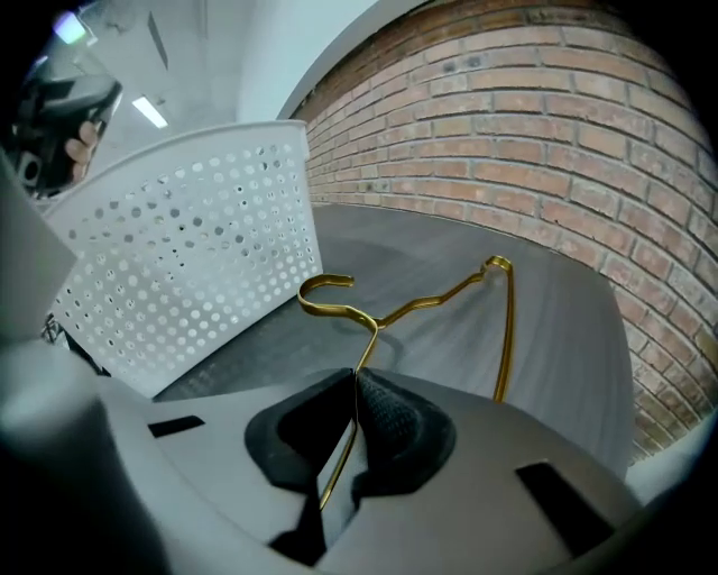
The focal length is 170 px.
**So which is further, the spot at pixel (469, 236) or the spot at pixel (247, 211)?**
the spot at pixel (469, 236)

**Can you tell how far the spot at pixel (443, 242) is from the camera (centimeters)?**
33.8 cm

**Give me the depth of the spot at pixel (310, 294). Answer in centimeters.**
24.3 cm

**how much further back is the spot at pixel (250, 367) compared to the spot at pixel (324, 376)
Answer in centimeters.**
5.7 cm

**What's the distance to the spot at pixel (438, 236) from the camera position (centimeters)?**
36.5 cm

